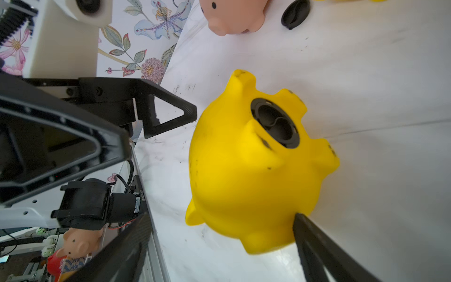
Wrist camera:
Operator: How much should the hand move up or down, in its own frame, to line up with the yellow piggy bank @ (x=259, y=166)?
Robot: 0.036 m up.
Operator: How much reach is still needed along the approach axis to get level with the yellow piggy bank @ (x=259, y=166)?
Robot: 0.006 m.
